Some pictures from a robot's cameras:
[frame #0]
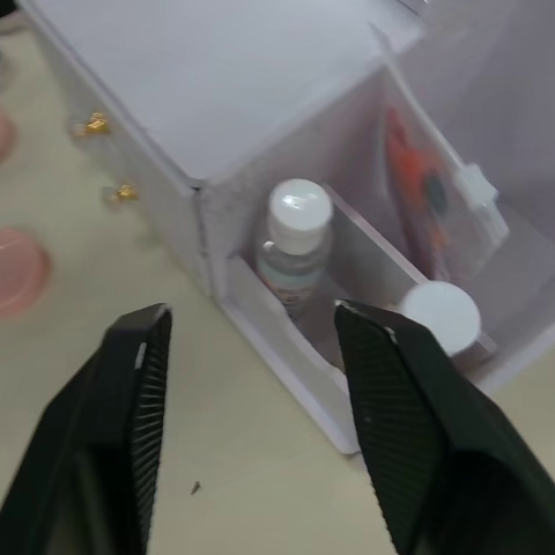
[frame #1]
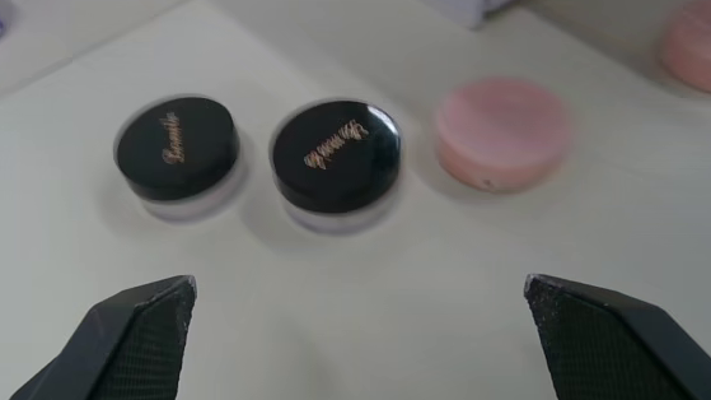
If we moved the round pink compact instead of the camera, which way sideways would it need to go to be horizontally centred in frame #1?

left

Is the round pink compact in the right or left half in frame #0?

left

